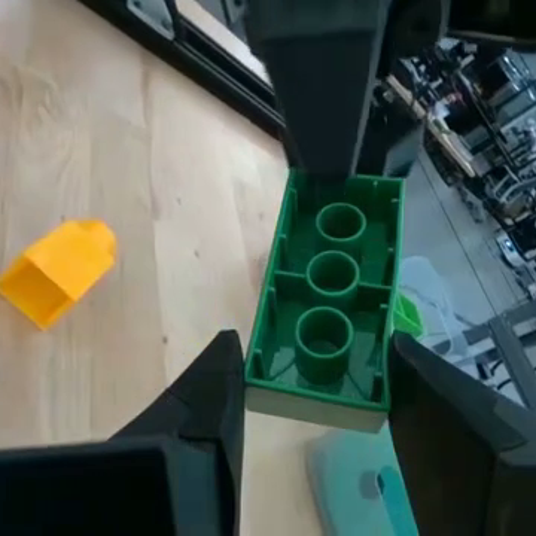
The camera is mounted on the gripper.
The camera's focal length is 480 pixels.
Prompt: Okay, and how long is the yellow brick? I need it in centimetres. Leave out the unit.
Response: 5.9

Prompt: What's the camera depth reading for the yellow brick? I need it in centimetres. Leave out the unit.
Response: 21.5

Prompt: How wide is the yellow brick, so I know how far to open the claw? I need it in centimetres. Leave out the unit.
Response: 3.1

